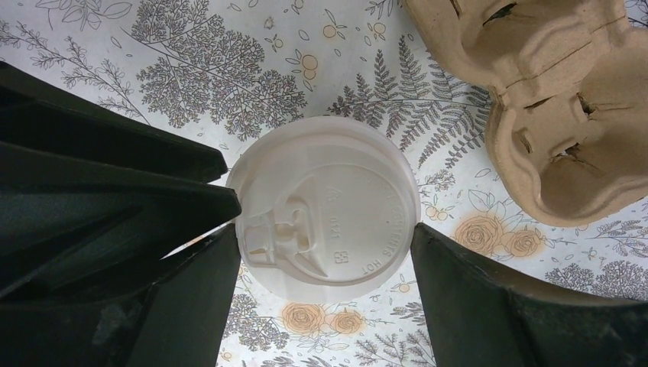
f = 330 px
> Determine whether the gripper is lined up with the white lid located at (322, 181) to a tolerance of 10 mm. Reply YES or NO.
NO
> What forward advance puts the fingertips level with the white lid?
approximately 5 mm
